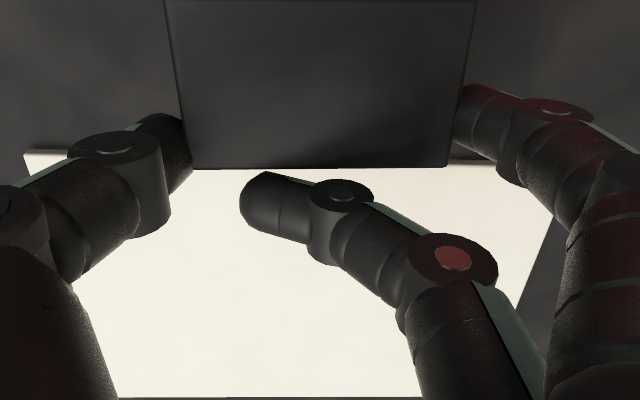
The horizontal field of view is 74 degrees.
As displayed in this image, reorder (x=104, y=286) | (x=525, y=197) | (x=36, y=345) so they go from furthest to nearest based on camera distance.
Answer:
1. (x=104, y=286)
2. (x=525, y=197)
3. (x=36, y=345)

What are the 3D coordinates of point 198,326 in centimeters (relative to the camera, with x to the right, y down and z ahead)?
(-7.9, 8.2, 27.6)

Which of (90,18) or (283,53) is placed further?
(90,18)

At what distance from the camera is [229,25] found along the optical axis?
0.397ft

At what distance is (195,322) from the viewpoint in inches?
10.79

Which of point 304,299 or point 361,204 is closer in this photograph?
point 361,204

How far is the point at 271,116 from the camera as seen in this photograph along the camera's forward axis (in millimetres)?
136

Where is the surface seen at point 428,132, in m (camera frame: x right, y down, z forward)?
(0.036, -0.022, 0.141)

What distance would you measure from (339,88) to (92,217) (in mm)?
78

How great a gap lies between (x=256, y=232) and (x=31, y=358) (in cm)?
17.8

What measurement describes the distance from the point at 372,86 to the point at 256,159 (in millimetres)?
45

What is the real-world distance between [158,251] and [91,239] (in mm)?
148

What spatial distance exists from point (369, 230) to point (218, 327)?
0.191 m

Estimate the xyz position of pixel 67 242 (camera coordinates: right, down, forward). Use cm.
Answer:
(-5.7, 1.0, 9.5)

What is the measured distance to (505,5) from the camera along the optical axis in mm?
186

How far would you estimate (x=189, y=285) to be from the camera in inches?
10.11

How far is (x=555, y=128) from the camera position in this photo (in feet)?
0.364

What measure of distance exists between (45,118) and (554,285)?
12.23 inches

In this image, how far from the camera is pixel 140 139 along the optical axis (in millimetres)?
124

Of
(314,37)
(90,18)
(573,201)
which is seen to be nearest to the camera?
(573,201)

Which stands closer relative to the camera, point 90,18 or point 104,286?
point 90,18

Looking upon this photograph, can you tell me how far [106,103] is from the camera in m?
0.204

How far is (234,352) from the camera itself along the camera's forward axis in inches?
11.45
